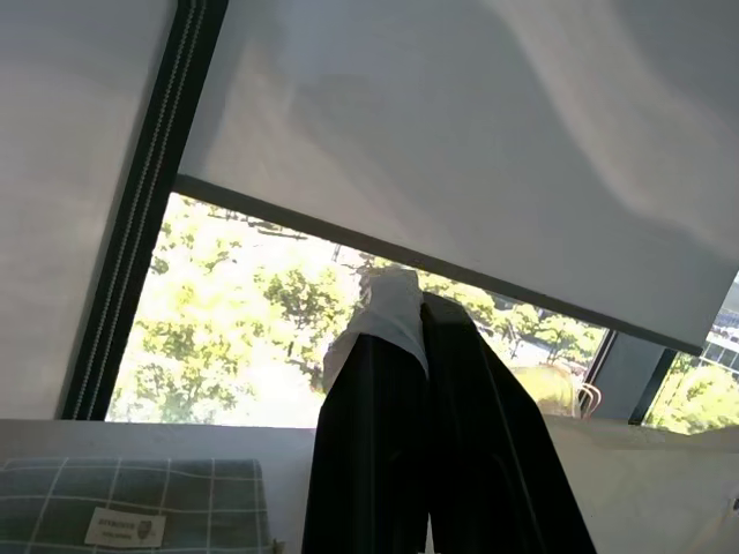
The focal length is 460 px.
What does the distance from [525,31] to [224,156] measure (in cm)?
51.2

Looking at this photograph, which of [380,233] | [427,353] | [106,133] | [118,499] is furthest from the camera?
[380,233]

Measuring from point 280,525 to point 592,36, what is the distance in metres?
0.865

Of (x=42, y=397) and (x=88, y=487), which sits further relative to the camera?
(x=42, y=397)

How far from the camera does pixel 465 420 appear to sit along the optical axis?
0.063m

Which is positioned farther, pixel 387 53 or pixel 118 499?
pixel 387 53

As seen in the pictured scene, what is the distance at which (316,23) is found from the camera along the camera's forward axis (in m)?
0.607

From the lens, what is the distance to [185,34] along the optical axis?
54.4cm

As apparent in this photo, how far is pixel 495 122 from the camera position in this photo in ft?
2.483

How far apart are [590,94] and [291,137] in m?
0.540

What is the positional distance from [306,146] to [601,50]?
1.788 feet

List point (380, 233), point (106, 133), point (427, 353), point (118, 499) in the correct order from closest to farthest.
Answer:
point (427, 353) < point (118, 499) < point (106, 133) < point (380, 233)

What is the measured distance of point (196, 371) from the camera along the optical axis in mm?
817

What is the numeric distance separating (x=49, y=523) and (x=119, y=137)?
1.382ft

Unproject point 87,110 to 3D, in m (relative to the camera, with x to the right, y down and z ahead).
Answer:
(-0.330, -0.197, 0.525)

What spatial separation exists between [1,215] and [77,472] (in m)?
0.313

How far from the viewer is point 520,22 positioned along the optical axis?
0.709 meters

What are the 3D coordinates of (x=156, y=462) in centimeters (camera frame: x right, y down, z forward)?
(-20.9, 18.1, 44.2)

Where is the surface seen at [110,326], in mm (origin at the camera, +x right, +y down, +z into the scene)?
(-353, 65, 614)

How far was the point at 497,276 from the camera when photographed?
87.8 centimetres

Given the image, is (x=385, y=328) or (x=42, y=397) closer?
(x=385, y=328)

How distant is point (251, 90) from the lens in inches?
24.38

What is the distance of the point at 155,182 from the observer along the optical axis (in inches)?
23.14
